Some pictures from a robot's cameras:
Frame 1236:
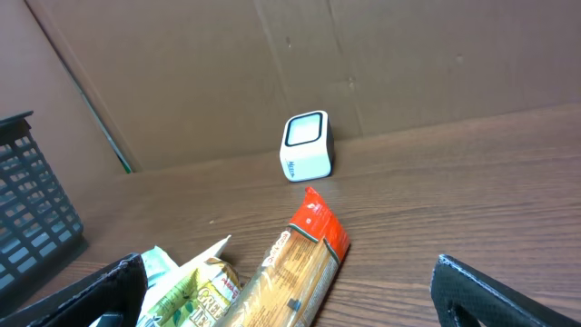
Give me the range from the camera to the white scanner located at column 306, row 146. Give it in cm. 52.6
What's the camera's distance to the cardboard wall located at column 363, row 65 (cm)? 56.6
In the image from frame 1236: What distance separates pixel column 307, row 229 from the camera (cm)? 33.1
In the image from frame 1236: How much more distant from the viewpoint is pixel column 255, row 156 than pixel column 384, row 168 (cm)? 26.1
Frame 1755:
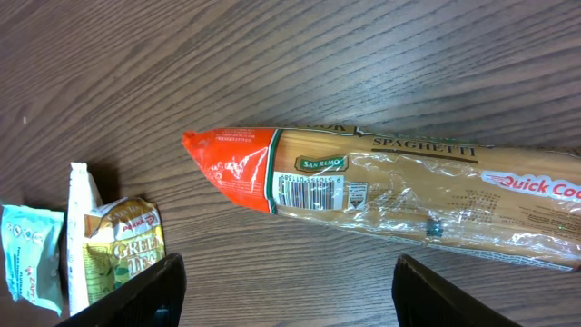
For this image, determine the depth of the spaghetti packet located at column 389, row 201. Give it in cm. 17.4
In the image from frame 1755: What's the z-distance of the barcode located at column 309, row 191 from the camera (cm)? 18.1
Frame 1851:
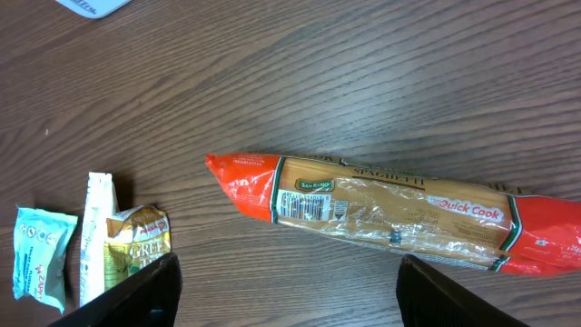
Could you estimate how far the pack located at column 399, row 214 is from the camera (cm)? 22.8
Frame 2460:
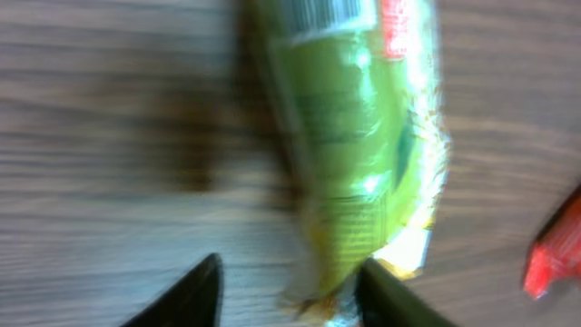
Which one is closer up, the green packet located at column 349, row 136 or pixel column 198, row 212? green packet located at column 349, row 136
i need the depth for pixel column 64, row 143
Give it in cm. 10.4
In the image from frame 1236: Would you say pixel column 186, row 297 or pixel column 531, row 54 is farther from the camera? pixel column 531, row 54
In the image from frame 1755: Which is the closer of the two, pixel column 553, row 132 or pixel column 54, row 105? pixel column 553, row 132
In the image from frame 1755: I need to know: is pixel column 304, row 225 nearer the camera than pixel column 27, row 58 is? yes
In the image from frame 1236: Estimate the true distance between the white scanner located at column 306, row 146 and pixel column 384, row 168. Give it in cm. 13.7
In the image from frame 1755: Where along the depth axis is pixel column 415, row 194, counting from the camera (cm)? 16.8
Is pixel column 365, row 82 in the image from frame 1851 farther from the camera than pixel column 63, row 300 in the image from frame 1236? yes
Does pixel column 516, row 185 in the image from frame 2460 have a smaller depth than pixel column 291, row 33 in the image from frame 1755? yes
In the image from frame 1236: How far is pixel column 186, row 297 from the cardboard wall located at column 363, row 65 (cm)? 48.9
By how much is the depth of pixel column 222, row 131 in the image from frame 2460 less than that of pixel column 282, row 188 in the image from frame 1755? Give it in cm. 6.7
